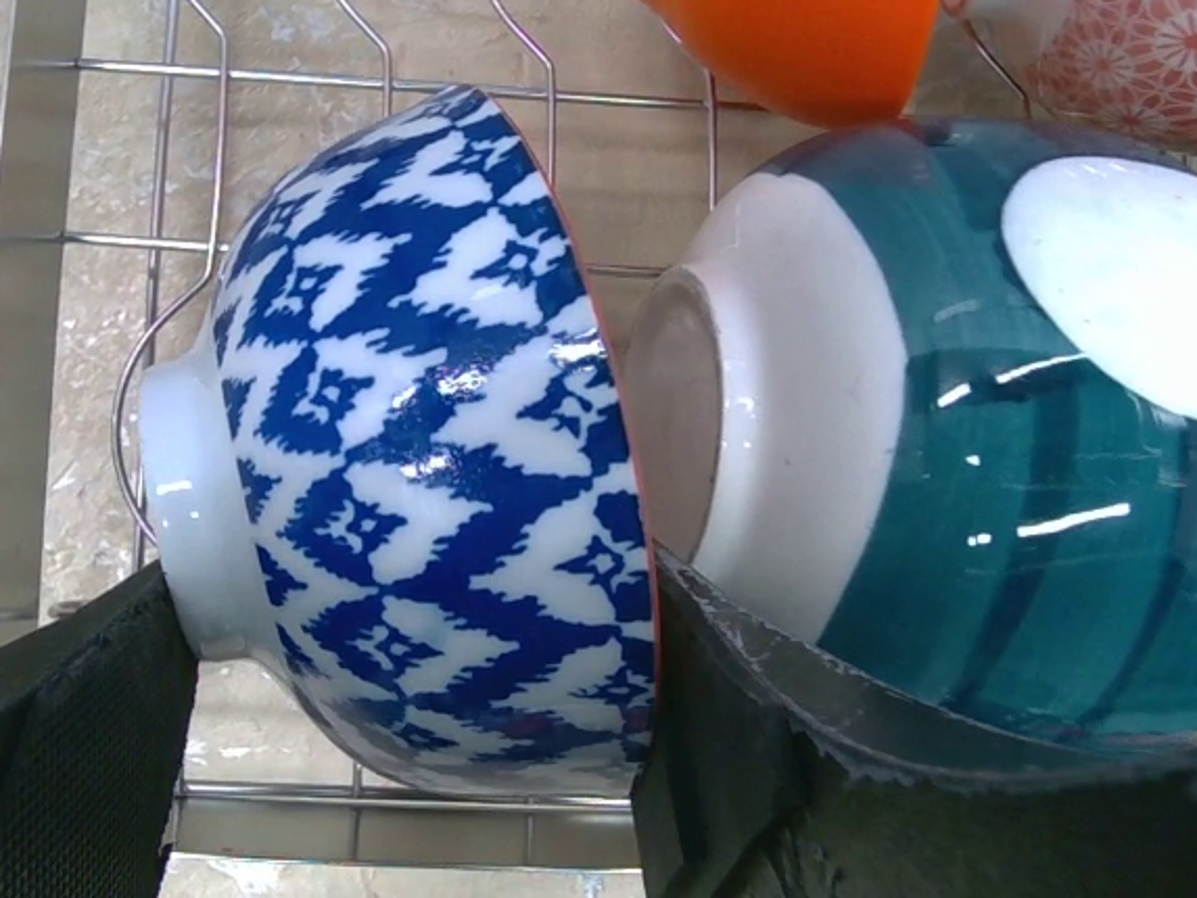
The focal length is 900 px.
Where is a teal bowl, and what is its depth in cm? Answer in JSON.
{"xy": [1078, 460], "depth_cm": 10.5}
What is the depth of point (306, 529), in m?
0.095
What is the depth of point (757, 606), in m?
0.128
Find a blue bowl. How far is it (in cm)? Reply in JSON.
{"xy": [408, 437], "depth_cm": 9.1}
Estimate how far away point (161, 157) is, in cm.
24.9
